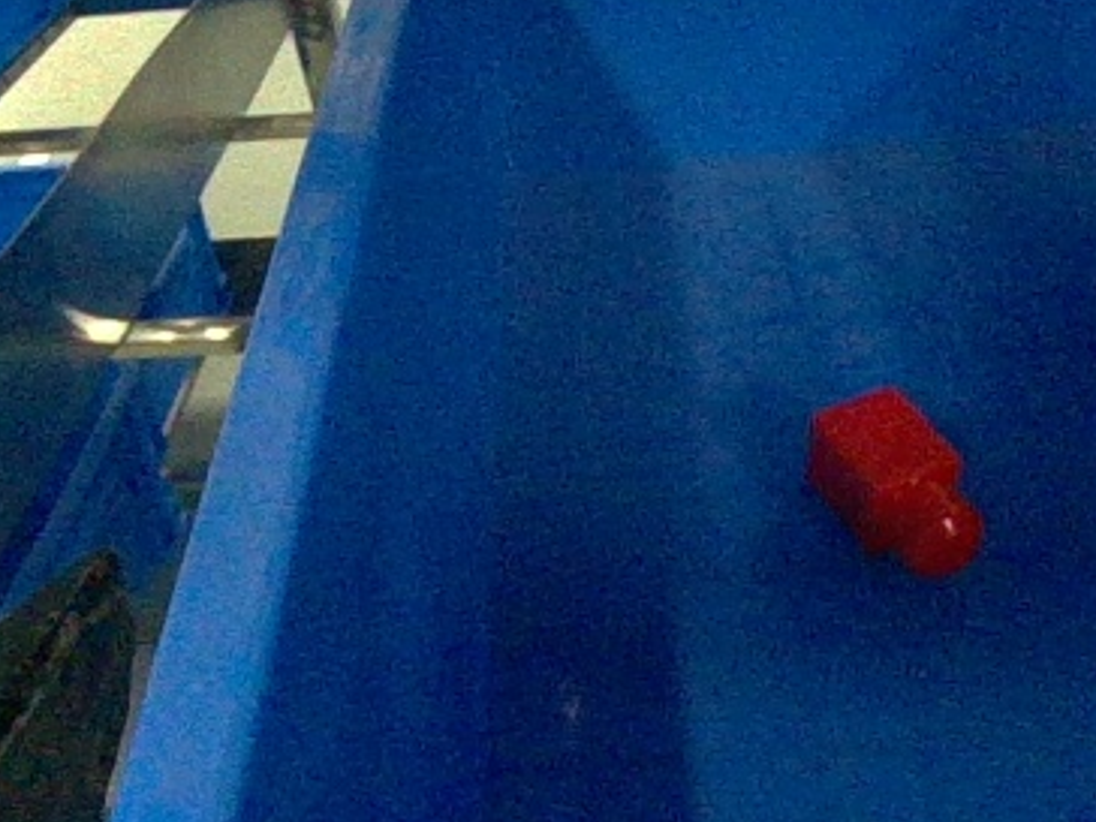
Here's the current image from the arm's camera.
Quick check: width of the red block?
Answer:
Roughly 0.041 m.
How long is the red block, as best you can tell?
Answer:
0.061 m.
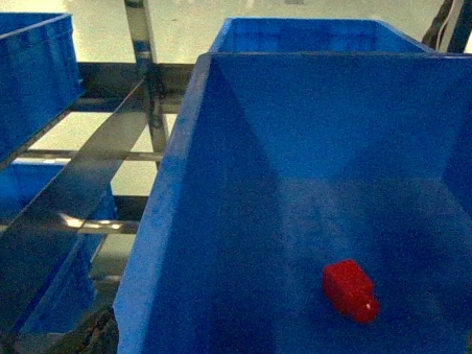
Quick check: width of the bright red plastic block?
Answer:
Roughly 0.040 m.
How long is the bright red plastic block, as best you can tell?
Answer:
0.061 m.
